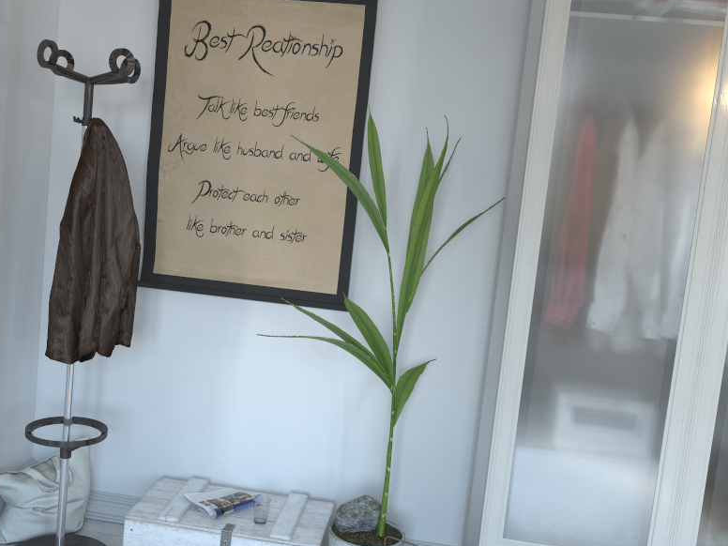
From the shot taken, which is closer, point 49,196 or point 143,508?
point 143,508

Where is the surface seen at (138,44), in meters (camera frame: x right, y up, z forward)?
(-0.80, 0.81, 2.91)

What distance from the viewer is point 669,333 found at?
431cm

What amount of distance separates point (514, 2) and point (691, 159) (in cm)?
196

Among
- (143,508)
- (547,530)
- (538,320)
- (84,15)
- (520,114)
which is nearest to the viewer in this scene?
(520,114)

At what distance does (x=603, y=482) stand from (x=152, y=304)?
93.6 inches

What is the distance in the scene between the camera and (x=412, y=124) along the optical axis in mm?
2848

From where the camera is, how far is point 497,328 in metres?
2.47

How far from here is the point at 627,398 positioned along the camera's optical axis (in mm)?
4153

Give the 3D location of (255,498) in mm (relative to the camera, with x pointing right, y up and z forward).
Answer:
(-356, -741, 2722)

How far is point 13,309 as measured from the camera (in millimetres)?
2841

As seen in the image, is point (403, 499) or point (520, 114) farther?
point (403, 499)

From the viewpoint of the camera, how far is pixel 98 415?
10.1ft

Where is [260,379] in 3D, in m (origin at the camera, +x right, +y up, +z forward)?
(-0.38, -0.38, 2.99)

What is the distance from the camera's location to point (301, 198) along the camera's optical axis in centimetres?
288

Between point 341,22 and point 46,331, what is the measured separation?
156 cm

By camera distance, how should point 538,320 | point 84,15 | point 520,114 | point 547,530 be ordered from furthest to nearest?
1. point 538,320
2. point 547,530
3. point 84,15
4. point 520,114

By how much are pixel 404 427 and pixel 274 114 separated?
119cm

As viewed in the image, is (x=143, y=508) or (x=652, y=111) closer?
(x=143, y=508)

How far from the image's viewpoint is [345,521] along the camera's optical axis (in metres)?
2.61

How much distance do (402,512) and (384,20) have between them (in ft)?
5.66

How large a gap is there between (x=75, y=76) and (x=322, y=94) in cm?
82

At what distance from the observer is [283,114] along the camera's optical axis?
9.36 ft
